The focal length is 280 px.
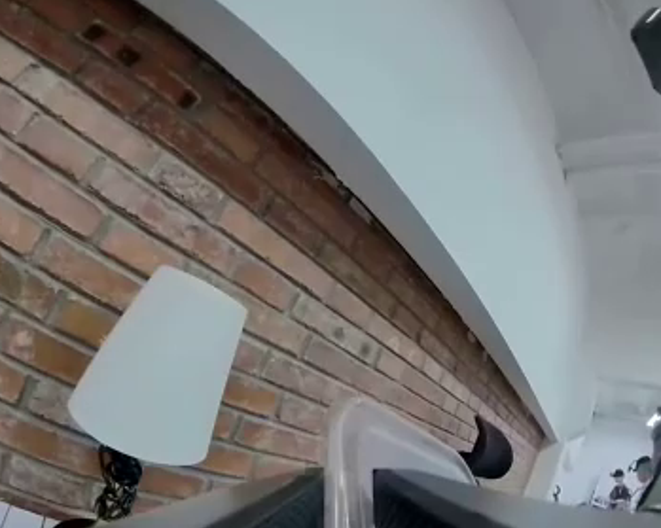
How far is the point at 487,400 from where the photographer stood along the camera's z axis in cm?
99.3

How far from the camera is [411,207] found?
1.655ft

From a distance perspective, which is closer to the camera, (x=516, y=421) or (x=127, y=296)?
(x=127, y=296)

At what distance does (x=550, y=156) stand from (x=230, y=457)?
182.7 centimetres

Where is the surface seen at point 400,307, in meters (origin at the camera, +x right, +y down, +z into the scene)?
(0.169, 0.102, 0.672)

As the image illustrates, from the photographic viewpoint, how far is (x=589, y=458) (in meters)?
3.108

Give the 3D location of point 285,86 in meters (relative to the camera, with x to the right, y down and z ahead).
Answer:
(-0.065, -0.261, 0.401)

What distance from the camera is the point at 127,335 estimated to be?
0.229 metres

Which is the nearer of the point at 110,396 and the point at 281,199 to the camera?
the point at 110,396

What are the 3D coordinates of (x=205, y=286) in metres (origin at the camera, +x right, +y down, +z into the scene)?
(-0.121, 0.019, 0.266)

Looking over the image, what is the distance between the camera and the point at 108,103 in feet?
1.130

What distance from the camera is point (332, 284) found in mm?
553

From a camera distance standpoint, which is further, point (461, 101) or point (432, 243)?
point (461, 101)

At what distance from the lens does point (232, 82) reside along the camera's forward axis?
46.1cm

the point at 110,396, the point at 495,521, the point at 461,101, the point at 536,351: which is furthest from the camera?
the point at 536,351

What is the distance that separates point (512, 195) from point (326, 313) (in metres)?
0.717

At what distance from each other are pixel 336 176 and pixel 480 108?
19.43 inches

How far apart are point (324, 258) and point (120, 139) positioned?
38.3cm

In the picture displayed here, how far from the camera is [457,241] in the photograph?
582 mm

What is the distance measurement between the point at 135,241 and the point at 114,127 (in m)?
0.169

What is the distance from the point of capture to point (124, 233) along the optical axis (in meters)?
0.349

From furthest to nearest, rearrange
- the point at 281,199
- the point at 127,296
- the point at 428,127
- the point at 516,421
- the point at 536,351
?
1. the point at 516,421
2. the point at 536,351
3. the point at 428,127
4. the point at 281,199
5. the point at 127,296

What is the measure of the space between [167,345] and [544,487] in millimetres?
2881
